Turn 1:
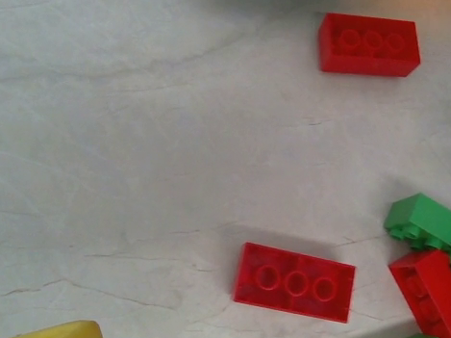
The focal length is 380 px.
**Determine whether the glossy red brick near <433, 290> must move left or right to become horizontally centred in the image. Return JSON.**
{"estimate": "left"}

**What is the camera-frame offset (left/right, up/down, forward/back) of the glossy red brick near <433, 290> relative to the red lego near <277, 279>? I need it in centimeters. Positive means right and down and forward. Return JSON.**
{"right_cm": 8.7, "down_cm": 0.8, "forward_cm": 0.7}

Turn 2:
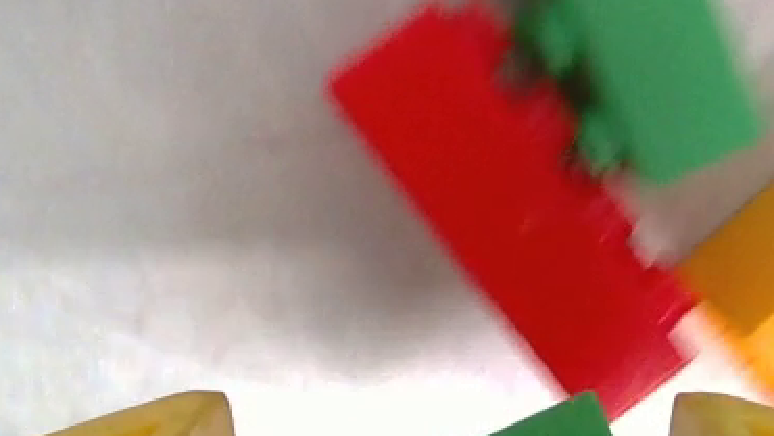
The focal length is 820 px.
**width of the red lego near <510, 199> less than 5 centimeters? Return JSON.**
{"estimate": true}

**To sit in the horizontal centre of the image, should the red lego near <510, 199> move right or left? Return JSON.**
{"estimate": "left"}

